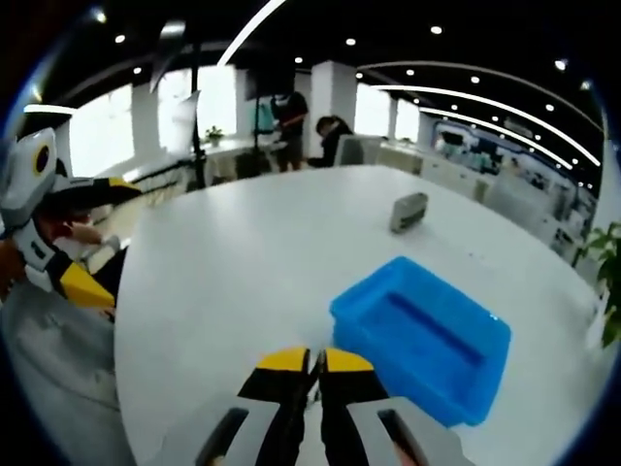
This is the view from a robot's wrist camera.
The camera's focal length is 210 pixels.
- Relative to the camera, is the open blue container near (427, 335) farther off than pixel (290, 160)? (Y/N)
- N
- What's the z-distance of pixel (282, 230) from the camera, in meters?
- 0.38 m
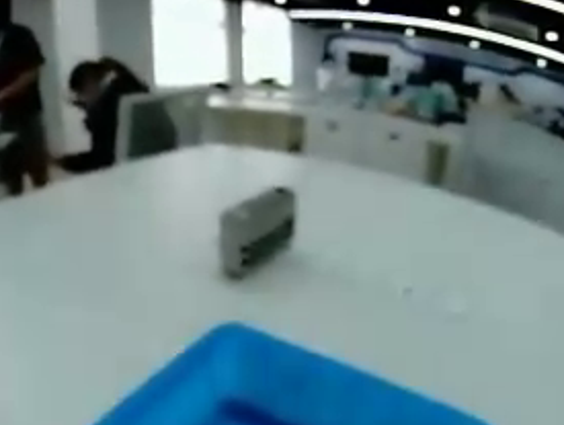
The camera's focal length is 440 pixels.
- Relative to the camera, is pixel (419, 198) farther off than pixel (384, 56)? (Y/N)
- N
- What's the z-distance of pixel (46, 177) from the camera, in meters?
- 2.40 m
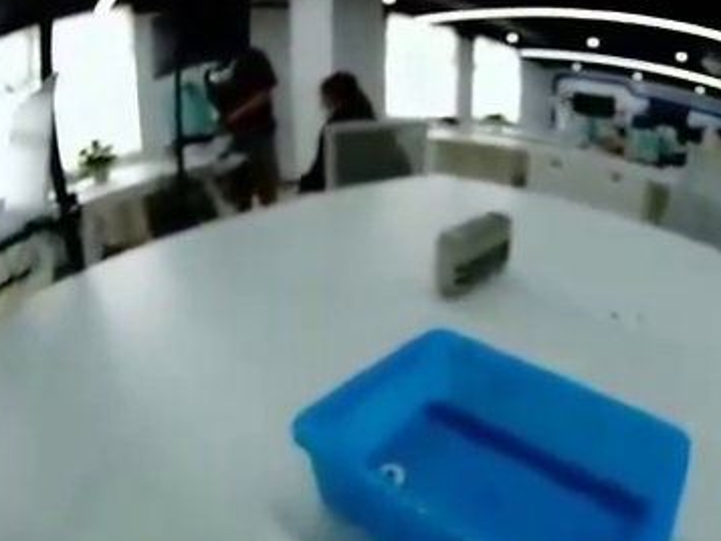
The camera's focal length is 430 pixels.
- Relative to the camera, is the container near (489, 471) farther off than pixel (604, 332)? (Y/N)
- N
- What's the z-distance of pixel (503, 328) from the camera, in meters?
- 0.37 m
